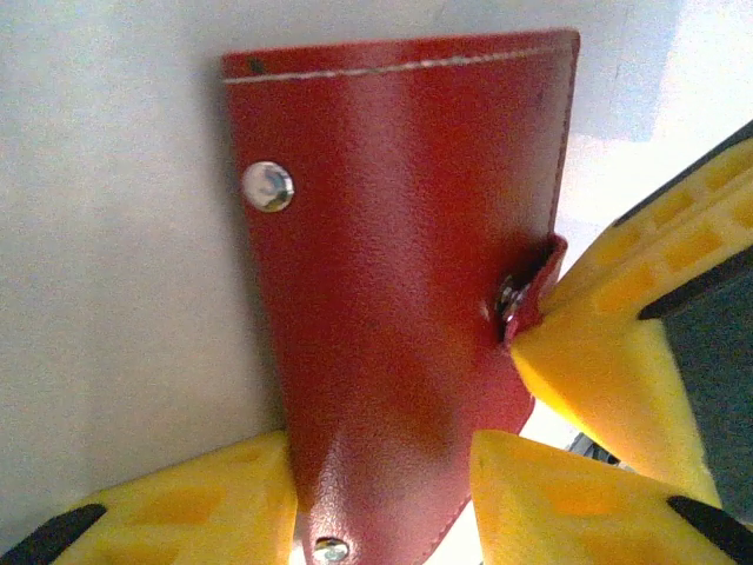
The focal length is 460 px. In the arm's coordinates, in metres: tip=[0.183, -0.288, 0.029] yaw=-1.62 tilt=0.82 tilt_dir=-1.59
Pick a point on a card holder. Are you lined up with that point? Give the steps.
Card holder: at (388, 212)
Spot straight below the gripper: (384, 454)
Gap right in the image ~ -0.004 m
Gap up in the image ~ 0.052 m
Image right, in the arm's axes = (cos(yaw), sin(yaw)) = (cos(-1.62), sin(-1.62)) = (-0.049, -0.999)
Image up, in the arm's axes = (-sin(yaw), cos(yaw)) = (0.999, -0.049)
Move = gap right * image right + gap up * image up = -0.004 * (-0.049, -0.999) + 0.052 * (0.999, -0.049) = (0.052, 0.001) m
New position = tip + move = (0.183, -0.288) + (0.052, 0.001) = (0.235, -0.287) m
Length of the move = sqrt(0.052**2 + 0.001**2) = 0.052 m
Lined up (within 0.02 m)? 0.052 >= 0.02, so no
